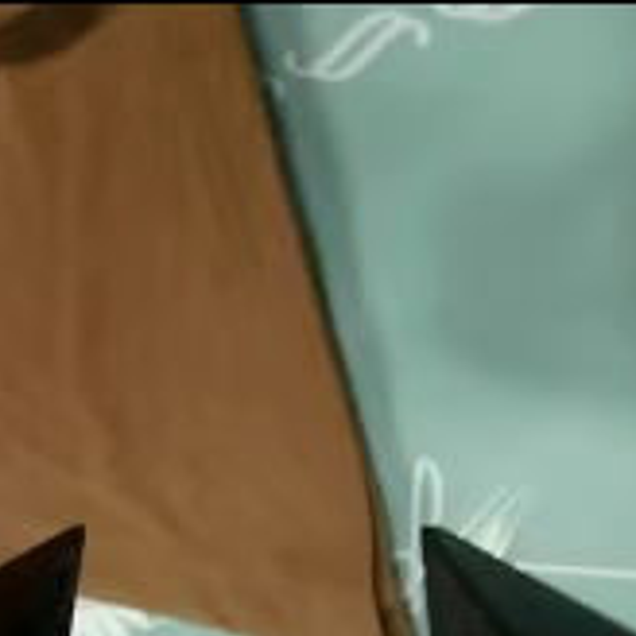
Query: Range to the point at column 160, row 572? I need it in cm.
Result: 31.9 cm
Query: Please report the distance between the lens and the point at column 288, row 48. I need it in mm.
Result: 208 mm
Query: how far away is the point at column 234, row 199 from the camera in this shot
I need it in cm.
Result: 22.8 cm
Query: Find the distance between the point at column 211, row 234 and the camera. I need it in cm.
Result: 23.6 cm
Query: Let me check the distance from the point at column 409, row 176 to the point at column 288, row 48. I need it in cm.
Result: 4.1 cm
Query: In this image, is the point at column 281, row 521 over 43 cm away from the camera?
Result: no
